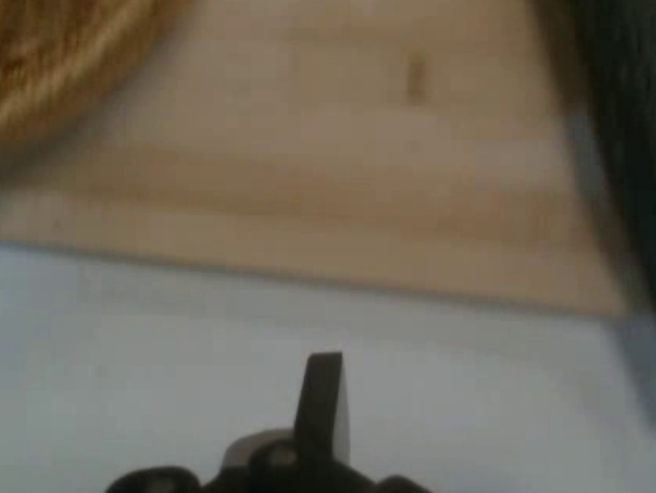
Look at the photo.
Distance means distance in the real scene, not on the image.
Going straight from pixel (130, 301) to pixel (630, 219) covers 19.6 cm.
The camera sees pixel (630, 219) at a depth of 33.4 cm.
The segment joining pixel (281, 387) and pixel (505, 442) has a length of 8.8 cm.
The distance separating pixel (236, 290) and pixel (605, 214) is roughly 14.6 cm.
